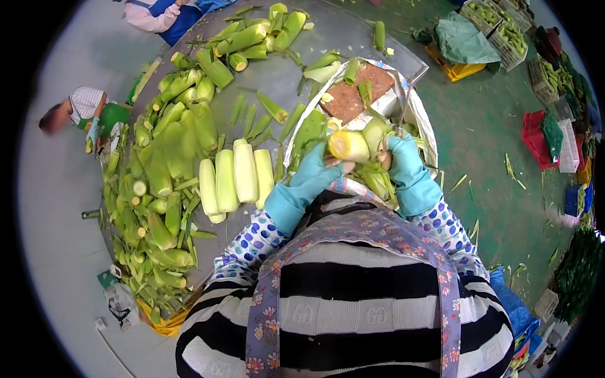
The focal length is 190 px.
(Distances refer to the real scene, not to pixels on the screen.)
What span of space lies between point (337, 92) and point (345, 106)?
2.09 inches

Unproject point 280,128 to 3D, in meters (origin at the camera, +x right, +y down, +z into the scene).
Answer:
(-0.107, -0.198, 0.605)

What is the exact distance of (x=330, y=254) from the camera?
18.7cm

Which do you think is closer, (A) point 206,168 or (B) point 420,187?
(B) point 420,187

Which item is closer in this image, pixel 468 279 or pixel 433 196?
pixel 468 279

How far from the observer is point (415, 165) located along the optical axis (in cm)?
31.4

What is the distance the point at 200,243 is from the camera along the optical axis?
69.3cm

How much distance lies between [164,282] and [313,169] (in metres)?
1.039

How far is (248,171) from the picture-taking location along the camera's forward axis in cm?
50.6

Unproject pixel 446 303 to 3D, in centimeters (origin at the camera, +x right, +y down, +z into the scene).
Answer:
(12.8, 11.1, 13.0)

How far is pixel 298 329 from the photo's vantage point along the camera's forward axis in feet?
0.442

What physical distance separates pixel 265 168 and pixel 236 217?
0.756 ft

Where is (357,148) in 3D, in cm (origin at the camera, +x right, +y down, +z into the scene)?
(7.7, -7.0, 33.0)

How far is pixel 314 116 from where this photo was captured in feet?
1.718

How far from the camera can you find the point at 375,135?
0.331 m

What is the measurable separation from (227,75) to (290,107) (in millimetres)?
306

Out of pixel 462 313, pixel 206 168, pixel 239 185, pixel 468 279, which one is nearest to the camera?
pixel 462 313

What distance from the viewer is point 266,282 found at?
0.590 ft

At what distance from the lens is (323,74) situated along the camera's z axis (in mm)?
539

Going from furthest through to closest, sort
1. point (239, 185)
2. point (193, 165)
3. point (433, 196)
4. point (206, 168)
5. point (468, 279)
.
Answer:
point (193, 165) > point (206, 168) > point (239, 185) > point (433, 196) > point (468, 279)

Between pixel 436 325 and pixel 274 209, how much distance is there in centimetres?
32.1

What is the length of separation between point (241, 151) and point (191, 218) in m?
0.421

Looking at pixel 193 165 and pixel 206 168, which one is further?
pixel 193 165
